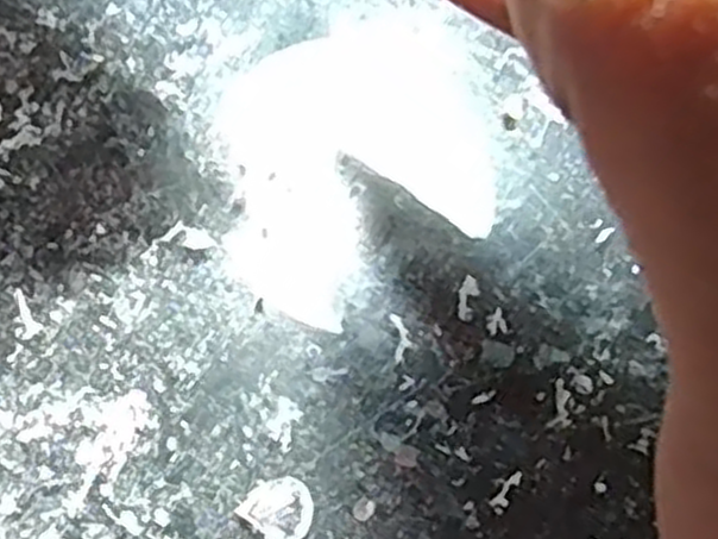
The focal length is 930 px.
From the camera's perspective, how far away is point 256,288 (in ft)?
0.59

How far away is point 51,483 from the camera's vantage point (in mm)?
166

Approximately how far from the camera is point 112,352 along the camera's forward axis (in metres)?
0.17

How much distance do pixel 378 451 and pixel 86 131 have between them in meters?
0.09

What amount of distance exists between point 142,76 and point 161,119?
10 millimetres

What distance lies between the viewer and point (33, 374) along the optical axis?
0.17 m

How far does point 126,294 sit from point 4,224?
0.03 m

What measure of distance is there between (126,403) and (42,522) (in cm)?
2.6

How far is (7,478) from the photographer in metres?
0.17

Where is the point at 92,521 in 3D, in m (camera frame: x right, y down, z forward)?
(-0.049, 0.046, 0.165)

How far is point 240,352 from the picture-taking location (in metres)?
0.17

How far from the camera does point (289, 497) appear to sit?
0.554 feet

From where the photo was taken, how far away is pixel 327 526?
16.8cm

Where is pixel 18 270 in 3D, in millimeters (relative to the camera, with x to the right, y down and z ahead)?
(-66, 0, 175)

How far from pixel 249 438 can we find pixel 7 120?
7.9 centimetres

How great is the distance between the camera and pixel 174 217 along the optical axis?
18.1 centimetres

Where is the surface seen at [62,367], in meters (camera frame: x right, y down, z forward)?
(-0.056, 0.018, 0.172)
